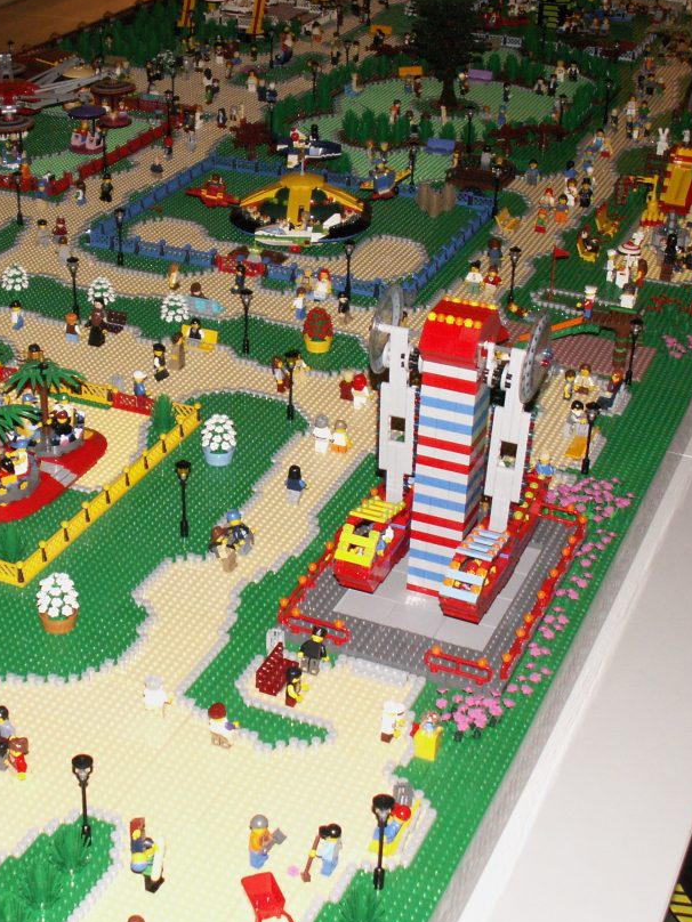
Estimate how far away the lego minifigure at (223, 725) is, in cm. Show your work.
Edge pixels: (219, 702), (223, 747)
True span: about 3.7 cm
Span in the image = sqrt((223 - 219)^2 + (747 - 702)^2) = 45 px
Focal length: about 1480 px
Distance from the camera = focal length * true span / span in the image = 1480 * 3.7 / 45 = 121.7 cm
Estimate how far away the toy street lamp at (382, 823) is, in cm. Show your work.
Edge pixels: (385, 793), (374, 889)
True span: about 6.7 cm
Span in the image = sqrt((385 - 374)^2 + (889 - 793)^2) = 97 px
Distance from the camera = focal length * true span / span in the image = 1480 * 6.7 / 97 = 102.2 cm
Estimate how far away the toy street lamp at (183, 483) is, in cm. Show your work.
Edge pixels: (183, 459), (183, 538)
True span: about 7.7 cm
Span in the image = 538 - 459 = 79 px
Distance from the camera = focal length * true span / span in the image = 1480 * 7.7 / 79 = 144.3 cm
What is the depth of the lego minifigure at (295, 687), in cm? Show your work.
Edge pixels: (295, 662), (294, 707)
True span: about 3.7 cm
Span in the image = sqrt((295 - 294)^2 + (707 - 662)^2) = 45 px
Distance from the camera = focal length * true span / span in the image = 1480 * 3.7 / 45 = 121.7 cm
